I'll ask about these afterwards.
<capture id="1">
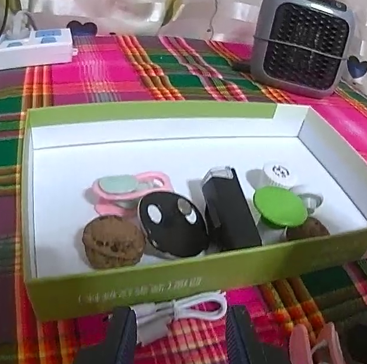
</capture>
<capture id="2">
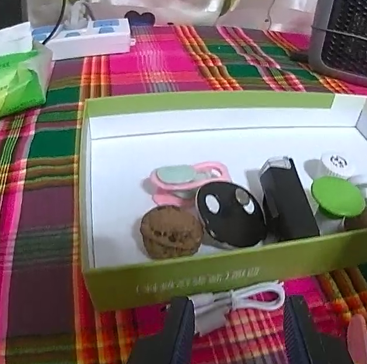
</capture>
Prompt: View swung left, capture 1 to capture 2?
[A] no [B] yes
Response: B

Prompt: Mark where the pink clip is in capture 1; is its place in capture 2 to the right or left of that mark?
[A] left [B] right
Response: B

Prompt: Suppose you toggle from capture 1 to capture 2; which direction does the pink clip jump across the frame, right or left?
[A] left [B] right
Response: B

